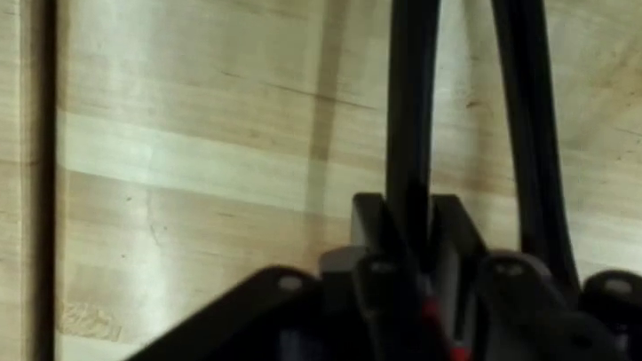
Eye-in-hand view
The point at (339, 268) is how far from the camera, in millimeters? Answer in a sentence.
In camera coordinates, the point at (339, 268) has a depth of 140 mm.

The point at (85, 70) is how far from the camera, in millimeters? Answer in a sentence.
In camera coordinates, the point at (85, 70) has a depth of 214 mm.

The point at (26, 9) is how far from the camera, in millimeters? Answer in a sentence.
In camera coordinates, the point at (26, 9) has a depth of 200 mm.

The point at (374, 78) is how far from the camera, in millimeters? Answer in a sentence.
In camera coordinates, the point at (374, 78) has a depth of 220 mm.

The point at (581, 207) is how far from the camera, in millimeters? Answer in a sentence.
In camera coordinates, the point at (581, 207) has a depth of 261 mm.

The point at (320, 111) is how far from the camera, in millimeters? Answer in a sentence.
In camera coordinates, the point at (320, 111) has a depth of 228 mm.

